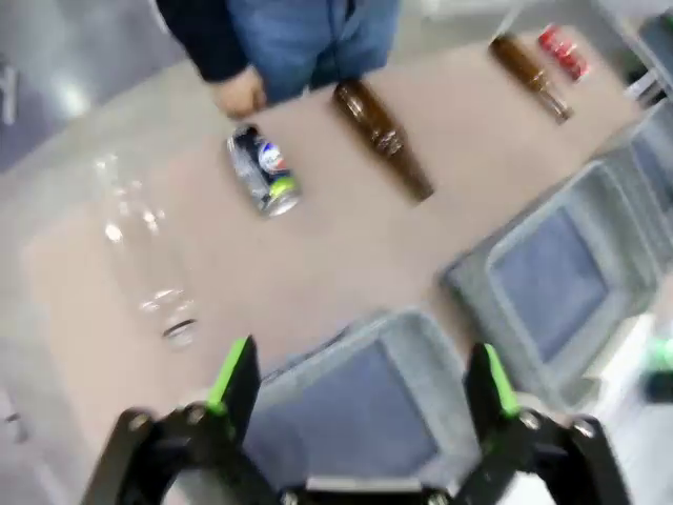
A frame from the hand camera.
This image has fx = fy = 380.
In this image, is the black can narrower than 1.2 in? No.
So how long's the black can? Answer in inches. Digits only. 4.8
